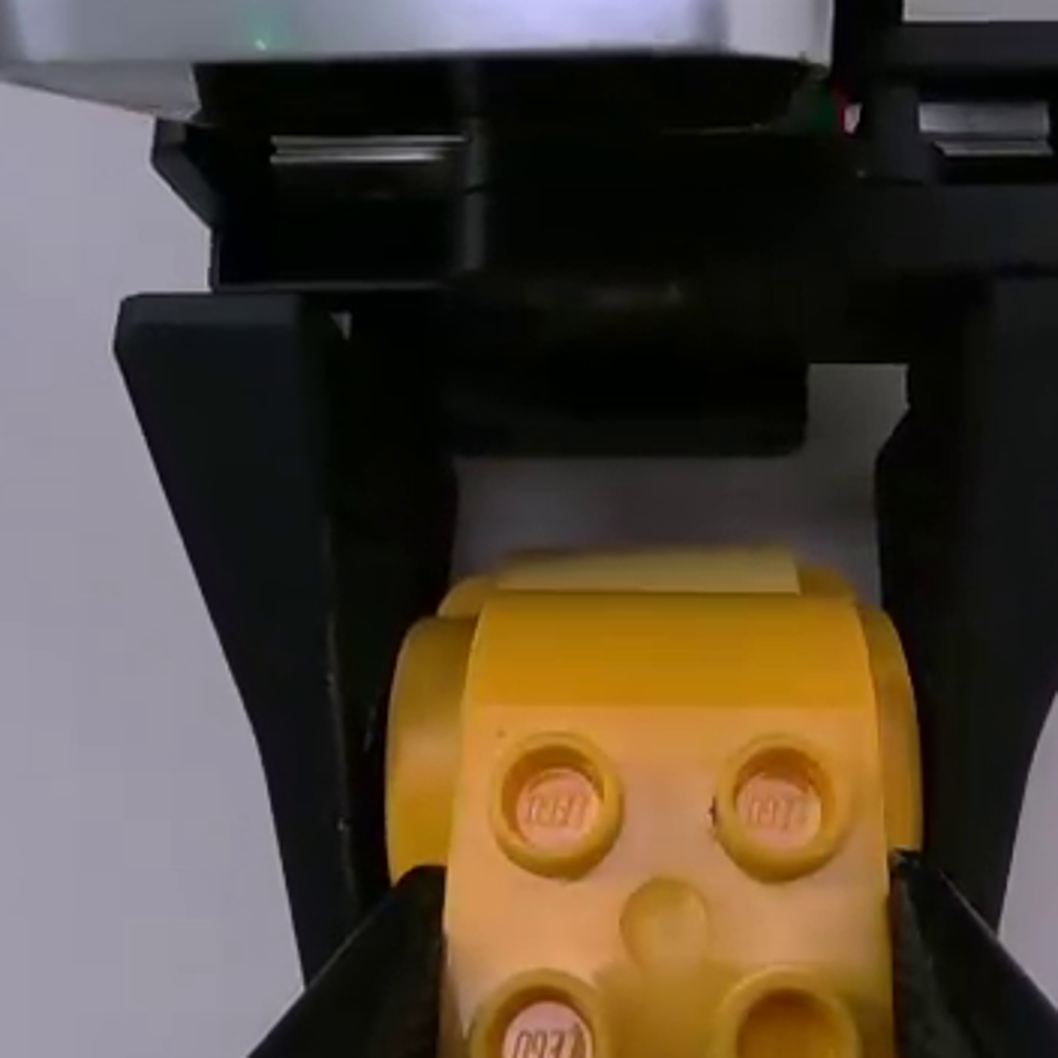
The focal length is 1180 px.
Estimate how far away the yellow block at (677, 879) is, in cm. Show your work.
Physical span ≈ 3.2 cm
Opposite edges: (449, 879), (885, 879)
Apparent span = 885 − 449 = 436 px
Depth = focal length × physical span ÷ apparent span = 1180 × 3.2 ÷ 436 = 8.7 cm
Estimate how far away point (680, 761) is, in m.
0.09
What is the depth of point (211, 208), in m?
0.12
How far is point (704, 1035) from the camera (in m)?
0.07
